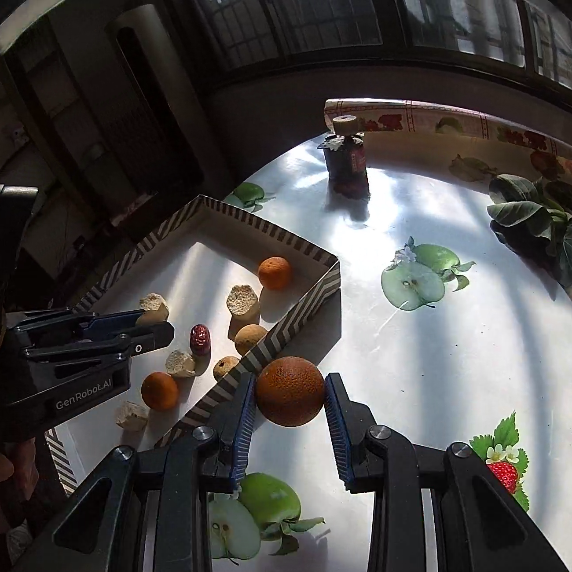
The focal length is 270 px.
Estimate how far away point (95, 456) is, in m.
0.194
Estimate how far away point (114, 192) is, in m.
1.446
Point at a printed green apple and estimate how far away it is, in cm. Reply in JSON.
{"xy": [235, 537], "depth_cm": 14.2}
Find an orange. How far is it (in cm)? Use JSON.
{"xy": [288, 386], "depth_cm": 10.8}
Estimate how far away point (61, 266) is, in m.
1.405
